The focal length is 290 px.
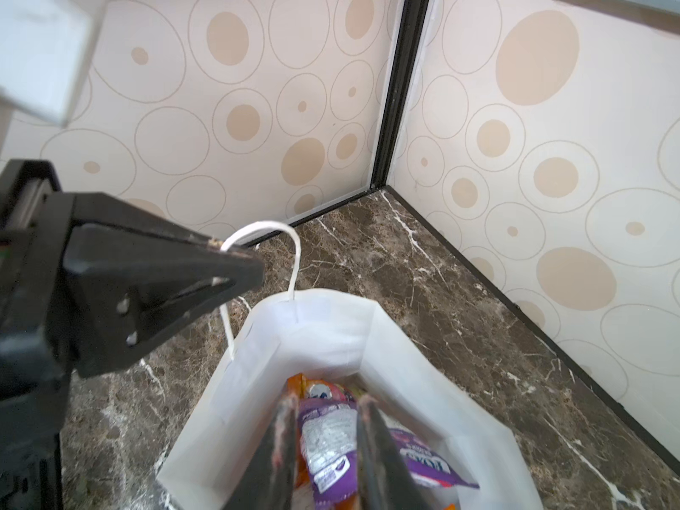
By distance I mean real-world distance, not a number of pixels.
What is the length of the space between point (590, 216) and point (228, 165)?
57.5cm

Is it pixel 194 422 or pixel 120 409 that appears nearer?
pixel 194 422

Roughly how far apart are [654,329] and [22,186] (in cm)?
65.7

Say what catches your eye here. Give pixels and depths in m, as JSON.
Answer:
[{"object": "purple packet", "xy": [328, 441], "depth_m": 0.249}]

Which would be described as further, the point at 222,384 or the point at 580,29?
the point at 580,29

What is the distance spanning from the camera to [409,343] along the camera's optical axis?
0.22 meters

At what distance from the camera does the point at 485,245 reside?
0.59 m

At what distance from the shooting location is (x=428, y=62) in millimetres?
538

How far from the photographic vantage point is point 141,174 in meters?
0.43

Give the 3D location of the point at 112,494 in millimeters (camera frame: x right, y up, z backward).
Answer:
(-286, -281, -345)

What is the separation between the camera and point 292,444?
3.12 inches

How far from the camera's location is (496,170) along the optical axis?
515 millimetres

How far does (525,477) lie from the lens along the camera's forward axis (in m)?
0.17

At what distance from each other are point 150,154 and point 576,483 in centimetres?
74.1

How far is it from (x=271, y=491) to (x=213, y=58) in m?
0.47

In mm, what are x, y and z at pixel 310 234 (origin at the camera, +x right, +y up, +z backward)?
(-66, 41, -615)

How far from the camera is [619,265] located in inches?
16.66

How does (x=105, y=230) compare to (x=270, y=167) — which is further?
(x=270, y=167)
